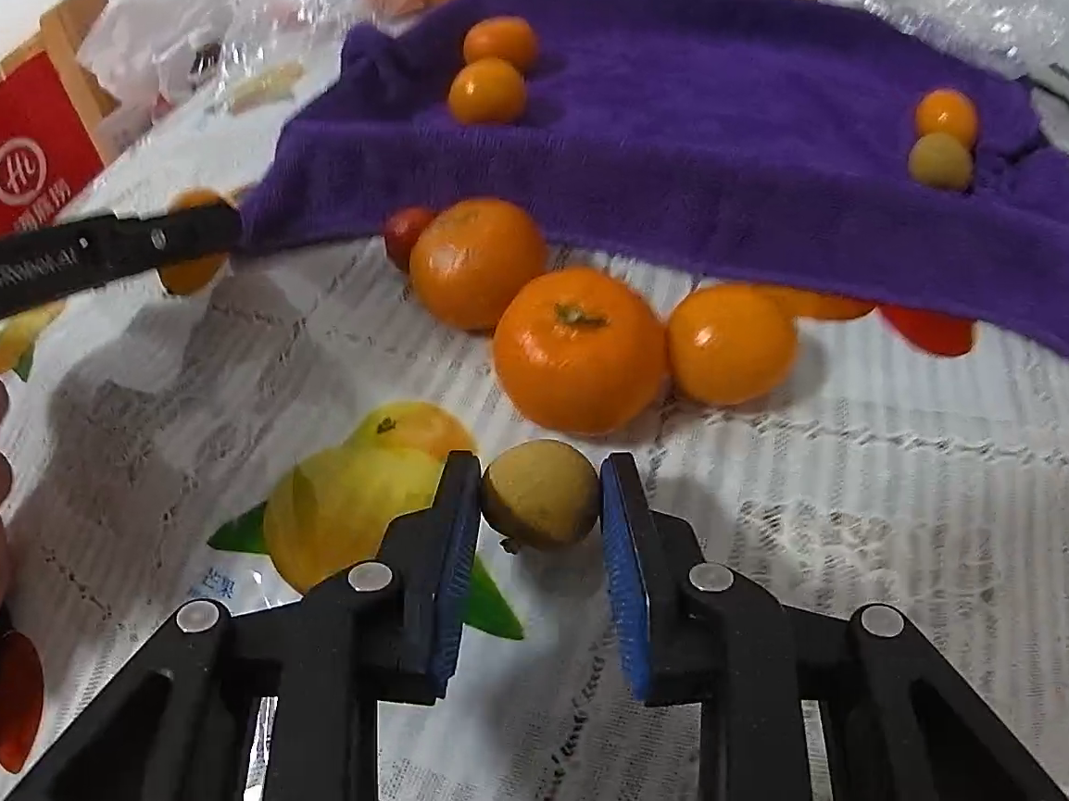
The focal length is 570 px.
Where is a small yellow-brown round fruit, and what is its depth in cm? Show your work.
Location: (541, 494)
Endpoints: (538, 440), (542, 549)
Span in the image = √((542 − 538)² + (549 − 440)²) = 109 px
True span ≈ 2.3 cm
Depth = focal length × true span / span in the image = 570 × 2.3 / 109 = 12.0 cm
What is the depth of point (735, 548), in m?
0.12
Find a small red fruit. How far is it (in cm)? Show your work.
Location: (402, 231)
Endpoints: (390, 260), (416, 207)
Span in the image = √((416 − 390)² + (260 − 207)²) = 59 px
True span ≈ 2.0 cm
Depth = focal length × true span / span in the image = 570 × 2.0 / 59 = 19.3 cm
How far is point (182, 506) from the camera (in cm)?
13.9
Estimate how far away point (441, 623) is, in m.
0.07
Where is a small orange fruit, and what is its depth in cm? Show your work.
Location: (480, 251)
Endpoints: (430, 310), (521, 208)
Span in the image = √((521 − 430)² + (310 − 208)²) = 137 px
True span ≈ 4.0 cm
Depth = focal length × true span / span in the image = 570 × 4.0 / 137 = 16.6 cm
